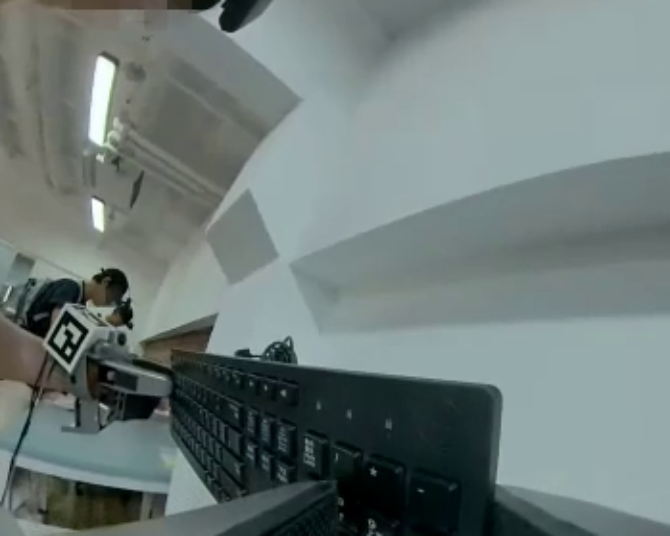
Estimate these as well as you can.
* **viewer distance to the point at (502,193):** 397 millimeters.
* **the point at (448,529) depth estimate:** 61 millimeters.
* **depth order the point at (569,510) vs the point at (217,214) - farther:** The point at (217,214).
